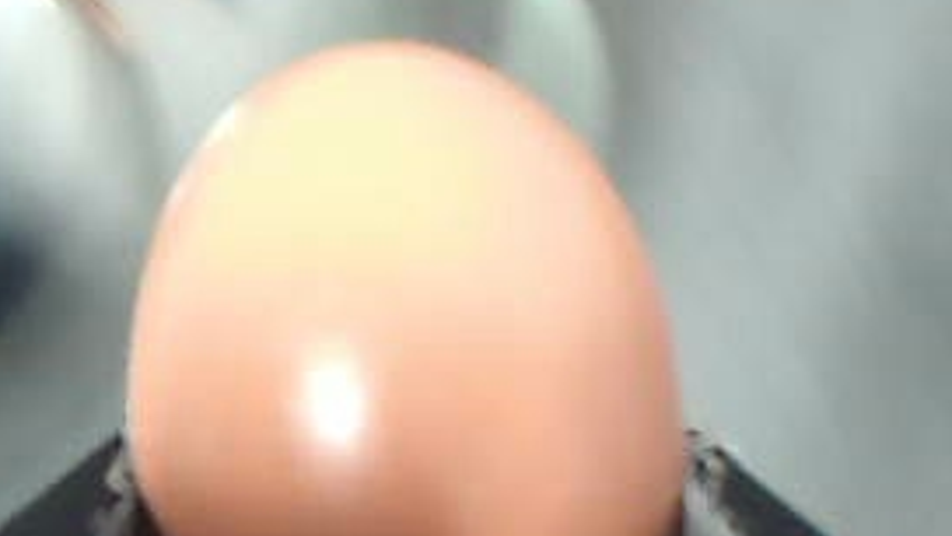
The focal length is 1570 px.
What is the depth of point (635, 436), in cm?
11.1
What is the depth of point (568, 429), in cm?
10.7
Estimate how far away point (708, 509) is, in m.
0.115
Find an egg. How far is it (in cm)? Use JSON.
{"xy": [407, 404], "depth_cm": 10.4}
